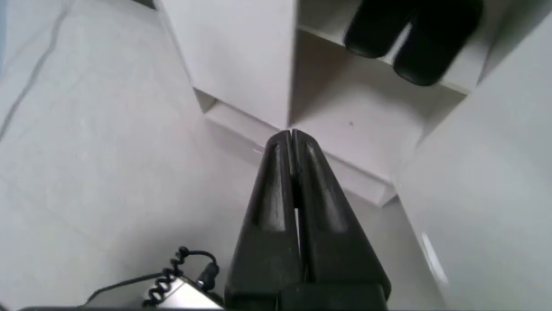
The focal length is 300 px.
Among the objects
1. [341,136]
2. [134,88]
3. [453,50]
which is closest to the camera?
[453,50]

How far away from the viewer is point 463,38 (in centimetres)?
44.9

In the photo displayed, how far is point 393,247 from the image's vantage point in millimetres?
753

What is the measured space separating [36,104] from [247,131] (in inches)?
29.05

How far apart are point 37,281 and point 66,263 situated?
0.08m

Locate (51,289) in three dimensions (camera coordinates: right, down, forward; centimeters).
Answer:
(-57.9, 34.5, 74.2)

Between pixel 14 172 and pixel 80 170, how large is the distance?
0.21 meters

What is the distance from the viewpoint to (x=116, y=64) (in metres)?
1.03

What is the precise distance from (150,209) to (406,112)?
2.368ft

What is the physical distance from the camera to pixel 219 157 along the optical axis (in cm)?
86.5

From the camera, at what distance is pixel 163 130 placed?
35.72 inches

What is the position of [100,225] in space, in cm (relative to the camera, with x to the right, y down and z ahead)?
(-48.6, 19.4, 80.4)

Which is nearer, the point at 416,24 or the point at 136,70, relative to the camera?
the point at 416,24

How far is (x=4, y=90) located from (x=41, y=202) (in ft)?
1.54

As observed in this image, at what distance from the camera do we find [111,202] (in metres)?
0.83

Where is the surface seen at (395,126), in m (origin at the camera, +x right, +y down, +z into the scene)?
(0.284, -0.071, 0.717)

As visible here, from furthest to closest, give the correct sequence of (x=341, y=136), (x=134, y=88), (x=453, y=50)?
(x=134, y=88) → (x=341, y=136) → (x=453, y=50)

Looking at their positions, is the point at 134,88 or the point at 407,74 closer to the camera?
the point at 407,74

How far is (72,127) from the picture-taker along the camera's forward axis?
930 millimetres

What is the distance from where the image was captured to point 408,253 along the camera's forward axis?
0.74 meters

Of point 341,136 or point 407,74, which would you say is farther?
point 341,136

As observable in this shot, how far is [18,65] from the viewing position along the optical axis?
1.05m

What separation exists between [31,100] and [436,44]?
119.6 centimetres
